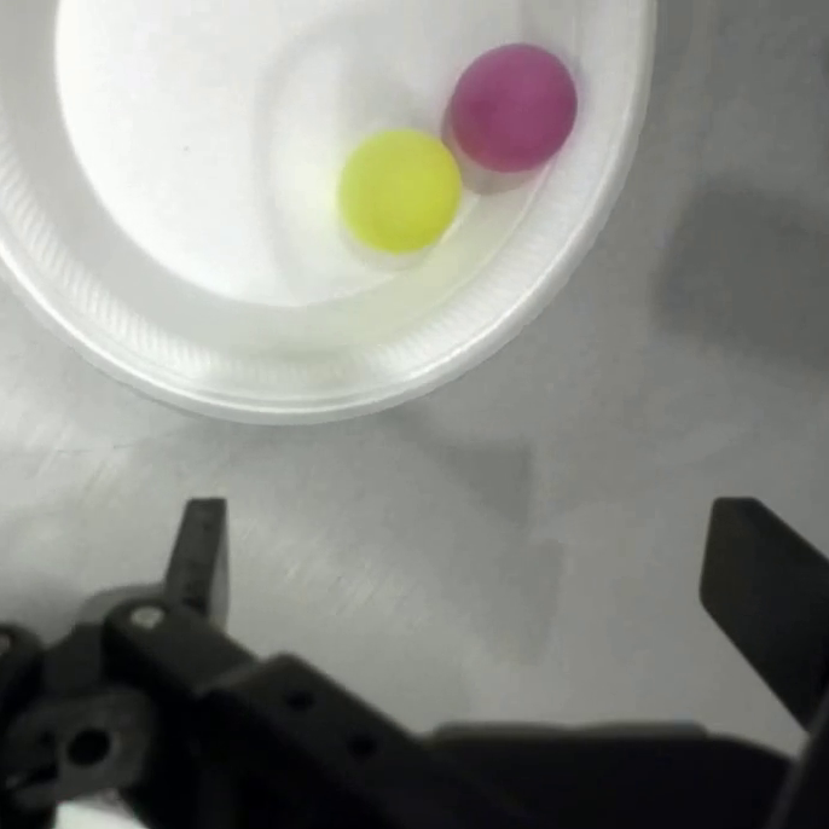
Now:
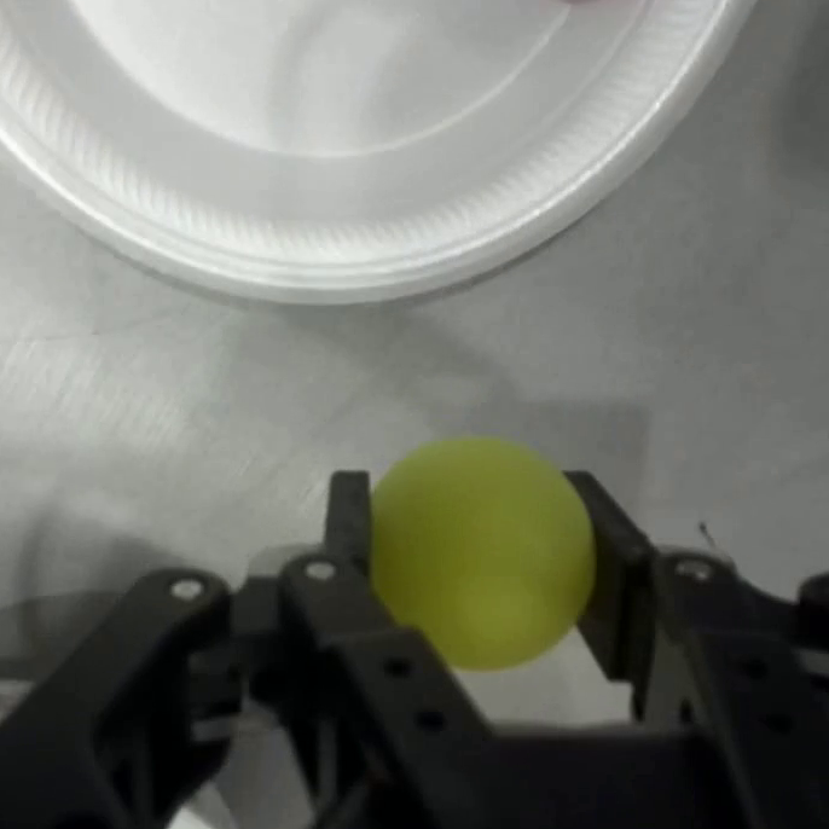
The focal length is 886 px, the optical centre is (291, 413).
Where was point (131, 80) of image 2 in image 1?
[156, 254]
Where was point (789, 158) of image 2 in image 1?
[668, 317]
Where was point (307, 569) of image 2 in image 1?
on the gripper
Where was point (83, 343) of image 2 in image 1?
[105, 455]
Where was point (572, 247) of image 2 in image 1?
[500, 382]
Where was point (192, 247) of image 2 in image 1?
[202, 386]
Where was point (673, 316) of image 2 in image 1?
[580, 436]
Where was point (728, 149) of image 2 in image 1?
[621, 310]
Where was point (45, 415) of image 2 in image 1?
[69, 512]
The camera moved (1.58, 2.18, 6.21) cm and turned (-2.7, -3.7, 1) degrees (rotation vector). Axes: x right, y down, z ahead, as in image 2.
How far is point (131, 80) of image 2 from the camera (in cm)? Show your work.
In image 1: (156, 254)
Lens distortion: small
With the camera's turn undone = (156, 254) rotated by (2.7, 3.7, -1) degrees = (210, 214)
Shift in y = 214 - 80 = 134 px
Pixels from centre = 214 - 413 = -199 px
Depth = (focal length × move down - pixels from centre × move ahead) / shift = (886 × 2.18 - (-199) × 6.21) / 134 = (1931.48 - (-1235.79)) / 134 = 3167.27 / 134 = 23.6 cm
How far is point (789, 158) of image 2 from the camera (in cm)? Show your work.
In image 1: (668, 317)
Lens distortion: small
With the camera's turn undone = (668, 317) rotated by (2.7, 3.7, -1) degrees = (738, 264)
Shift in y = 264 - 158 = 106 px
Pixels from centre = 264 - 413 = -149 px
Depth = (focal length × move down - pixels from centre × move ahead) / shift = (886 × 2.18 - (-149) × 6.21) / 106 = (1931.48 - (-925.29)) / 106 = 2856.77 / 106 = 27.0 cm
